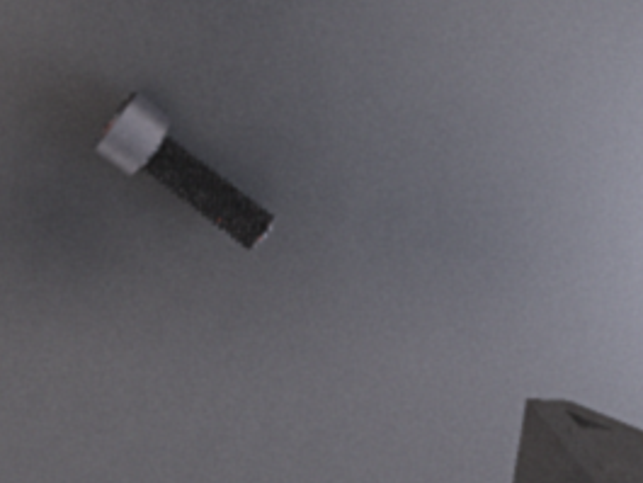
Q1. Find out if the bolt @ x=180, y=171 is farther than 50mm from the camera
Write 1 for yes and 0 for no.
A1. 1

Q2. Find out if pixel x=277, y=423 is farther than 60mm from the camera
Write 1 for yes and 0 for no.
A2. 1

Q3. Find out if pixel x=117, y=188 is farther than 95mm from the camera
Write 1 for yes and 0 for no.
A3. 1

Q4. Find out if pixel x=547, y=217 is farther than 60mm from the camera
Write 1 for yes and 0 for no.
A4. 1

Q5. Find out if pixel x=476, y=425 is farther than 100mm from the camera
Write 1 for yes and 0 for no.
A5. 1

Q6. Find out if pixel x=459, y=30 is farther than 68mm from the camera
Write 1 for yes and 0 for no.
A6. 1

